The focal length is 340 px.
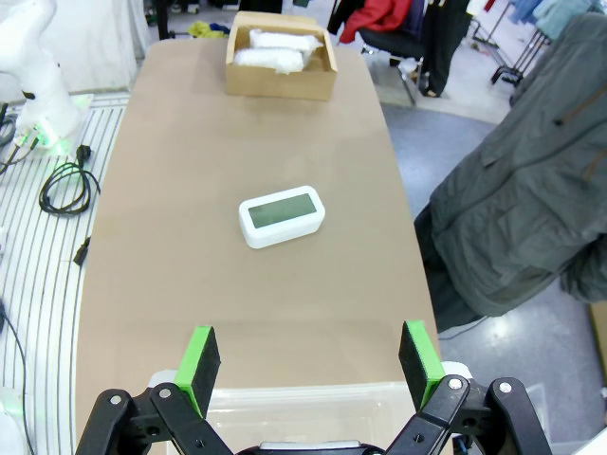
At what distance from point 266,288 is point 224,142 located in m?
0.312

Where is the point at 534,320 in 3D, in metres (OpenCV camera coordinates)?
(1.271, 0.481, 1.566)

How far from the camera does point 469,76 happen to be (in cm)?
264.5

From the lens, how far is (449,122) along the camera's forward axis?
87.76 inches

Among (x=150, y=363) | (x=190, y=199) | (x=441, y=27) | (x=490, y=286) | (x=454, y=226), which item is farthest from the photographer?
(x=441, y=27)

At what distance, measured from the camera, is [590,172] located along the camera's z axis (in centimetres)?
38.6

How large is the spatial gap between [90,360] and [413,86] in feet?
8.495

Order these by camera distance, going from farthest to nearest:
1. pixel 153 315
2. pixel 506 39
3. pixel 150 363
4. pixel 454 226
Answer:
pixel 506 39 > pixel 454 226 > pixel 153 315 > pixel 150 363

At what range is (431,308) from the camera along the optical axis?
1.883 ft

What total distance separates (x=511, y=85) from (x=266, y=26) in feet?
10.177

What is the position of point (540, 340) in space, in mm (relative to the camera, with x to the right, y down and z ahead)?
(1294, 587, 1517)

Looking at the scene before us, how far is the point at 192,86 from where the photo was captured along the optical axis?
72.8 centimetres

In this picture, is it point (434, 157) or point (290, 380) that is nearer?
point (290, 380)

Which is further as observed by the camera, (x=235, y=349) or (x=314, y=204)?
(x=314, y=204)

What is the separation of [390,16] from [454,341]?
2004mm

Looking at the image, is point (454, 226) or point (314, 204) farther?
point (454, 226)

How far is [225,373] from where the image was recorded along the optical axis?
1.541ft

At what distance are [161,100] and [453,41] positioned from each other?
6.890 feet

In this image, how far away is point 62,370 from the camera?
1.706 feet

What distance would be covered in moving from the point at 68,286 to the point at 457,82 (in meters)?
2.979

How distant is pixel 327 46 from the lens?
0.736m

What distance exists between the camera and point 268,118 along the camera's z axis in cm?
71.3

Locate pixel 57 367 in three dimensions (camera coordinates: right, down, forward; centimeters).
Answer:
(-48.7, 26.3, 51.9)
